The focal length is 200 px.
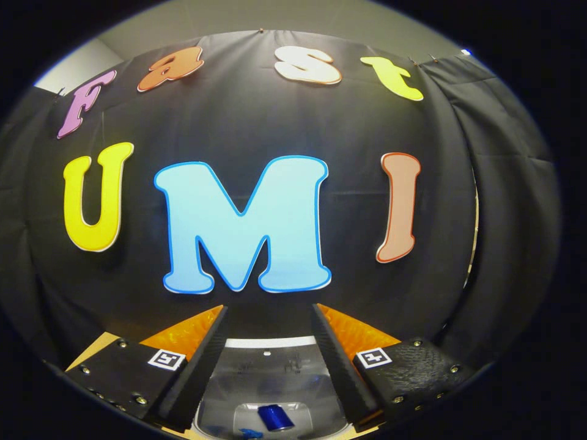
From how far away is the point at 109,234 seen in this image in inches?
10.68

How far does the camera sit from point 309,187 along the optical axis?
0.33 metres

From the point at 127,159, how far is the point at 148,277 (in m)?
0.28

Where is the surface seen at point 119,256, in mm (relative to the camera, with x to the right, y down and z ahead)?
(-353, 76, 292)

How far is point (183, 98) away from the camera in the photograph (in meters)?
0.29

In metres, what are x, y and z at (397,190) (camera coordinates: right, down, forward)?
(0.210, -0.072, 0.366)

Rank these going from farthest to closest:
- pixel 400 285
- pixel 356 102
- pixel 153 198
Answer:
1. pixel 400 285
2. pixel 356 102
3. pixel 153 198

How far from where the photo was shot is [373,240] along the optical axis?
371mm

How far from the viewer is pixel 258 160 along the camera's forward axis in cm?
32.0

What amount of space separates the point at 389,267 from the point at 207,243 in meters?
0.37

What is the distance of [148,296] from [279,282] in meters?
0.28

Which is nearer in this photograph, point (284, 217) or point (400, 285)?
point (284, 217)

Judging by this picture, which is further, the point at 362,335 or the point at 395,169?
the point at 395,169

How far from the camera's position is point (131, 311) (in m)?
0.31

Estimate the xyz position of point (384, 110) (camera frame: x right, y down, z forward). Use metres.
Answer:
(0.212, -0.279, 0.357)

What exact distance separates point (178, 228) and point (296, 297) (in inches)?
10.16

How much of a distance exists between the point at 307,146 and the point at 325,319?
30.8 centimetres

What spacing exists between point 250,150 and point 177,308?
381mm

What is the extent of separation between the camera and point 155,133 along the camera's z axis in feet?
0.95

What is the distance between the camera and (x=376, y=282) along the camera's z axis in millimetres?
392

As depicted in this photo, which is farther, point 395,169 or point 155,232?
point 395,169

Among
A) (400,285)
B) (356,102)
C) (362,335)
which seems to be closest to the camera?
(362,335)

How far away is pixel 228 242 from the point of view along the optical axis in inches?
12.30
